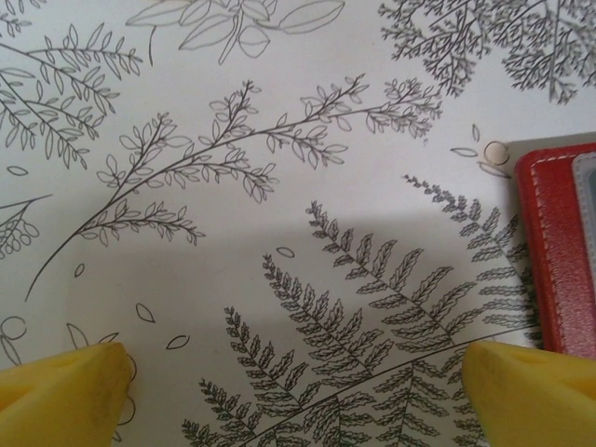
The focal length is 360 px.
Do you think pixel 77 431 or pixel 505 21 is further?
pixel 505 21

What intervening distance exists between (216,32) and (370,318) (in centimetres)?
9.5

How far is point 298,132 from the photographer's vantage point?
0.345ft

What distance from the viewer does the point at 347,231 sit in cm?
10.4

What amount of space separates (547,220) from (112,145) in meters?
0.123

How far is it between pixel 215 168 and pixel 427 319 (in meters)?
0.074

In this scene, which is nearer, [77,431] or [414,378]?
[77,431]

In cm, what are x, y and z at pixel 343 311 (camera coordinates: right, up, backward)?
(1.2, -2.5, -10.2)

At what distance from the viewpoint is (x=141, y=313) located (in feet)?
0.332

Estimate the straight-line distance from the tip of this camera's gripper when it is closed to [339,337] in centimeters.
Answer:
1.2

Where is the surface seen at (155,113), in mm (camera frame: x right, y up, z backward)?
(-42, 32, -105)

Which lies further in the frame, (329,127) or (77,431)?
(329,127)

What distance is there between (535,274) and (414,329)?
0.036 metres

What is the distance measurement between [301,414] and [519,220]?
8.4cm

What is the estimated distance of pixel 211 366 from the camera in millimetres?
101

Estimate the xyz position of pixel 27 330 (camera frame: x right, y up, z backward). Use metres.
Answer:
(-0.076, -0.030, -0.100)

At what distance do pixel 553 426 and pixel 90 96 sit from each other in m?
0.137

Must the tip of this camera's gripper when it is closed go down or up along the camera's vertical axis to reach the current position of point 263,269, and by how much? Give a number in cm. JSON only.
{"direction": "up", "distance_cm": 2.2}

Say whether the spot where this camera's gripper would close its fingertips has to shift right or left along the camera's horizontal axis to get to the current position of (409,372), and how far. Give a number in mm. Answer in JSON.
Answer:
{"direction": "right", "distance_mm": 29}

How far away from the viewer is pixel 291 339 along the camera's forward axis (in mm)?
101

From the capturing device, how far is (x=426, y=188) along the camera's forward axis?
105 millimetres

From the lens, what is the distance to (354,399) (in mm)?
101

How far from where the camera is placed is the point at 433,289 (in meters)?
0.103

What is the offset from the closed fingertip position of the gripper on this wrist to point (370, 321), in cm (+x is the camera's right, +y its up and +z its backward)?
(1.8, 0.7, -0.9)

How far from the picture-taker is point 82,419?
2.82 inches
